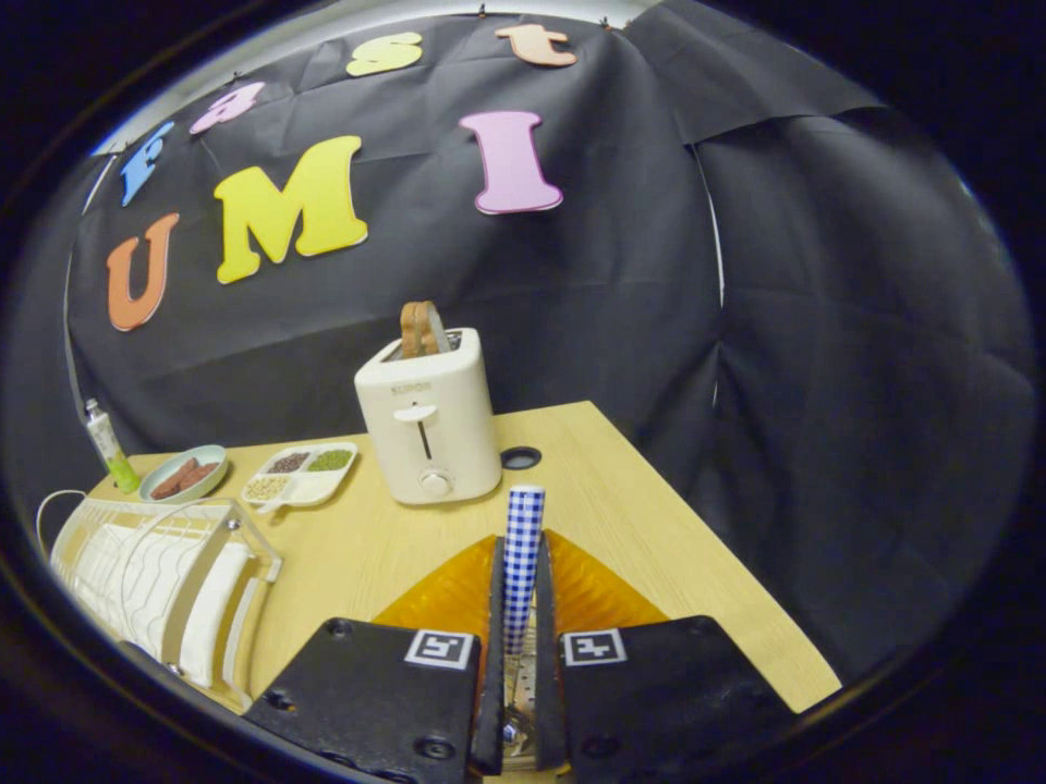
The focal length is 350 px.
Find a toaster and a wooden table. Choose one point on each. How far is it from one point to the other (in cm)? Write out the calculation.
Toaster: pixel (430, 427), depth ≈ 30.0 cm
Wooden table: pixel (643, 512), depth ≈ 29.5 cm
Gap in the image plane ≈ 21.2 cm
Depth gap = 30.0 - 29.5 = 0.5 cm
Total distance = √(gap in the image plane² + depth gap²) = √(21.2² + 0.5²) = 21.2 cm
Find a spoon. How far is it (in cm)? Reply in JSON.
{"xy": [522, 555], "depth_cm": 10.9}
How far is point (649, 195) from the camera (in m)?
0.578
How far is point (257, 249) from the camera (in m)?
0.477
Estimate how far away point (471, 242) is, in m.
0.566
